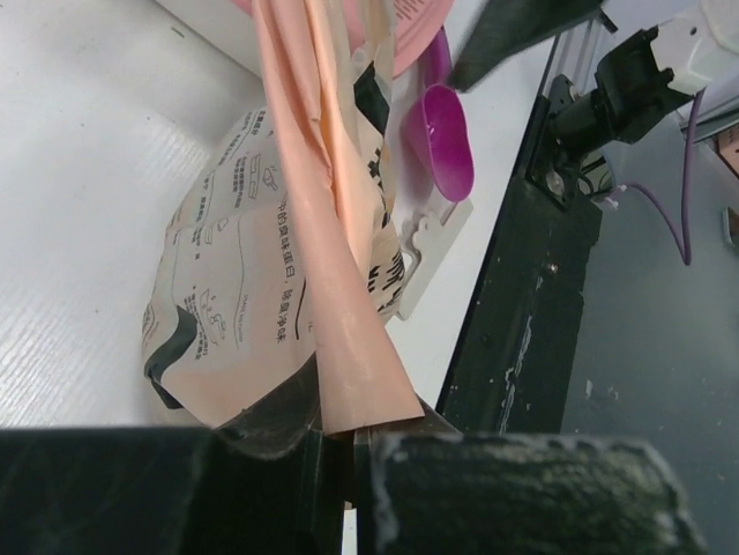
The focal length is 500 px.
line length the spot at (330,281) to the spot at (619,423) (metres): 0.535
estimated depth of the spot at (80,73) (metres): 0.333
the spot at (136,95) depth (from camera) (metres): 0.350
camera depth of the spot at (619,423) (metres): 0.524
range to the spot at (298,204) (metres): 0.100
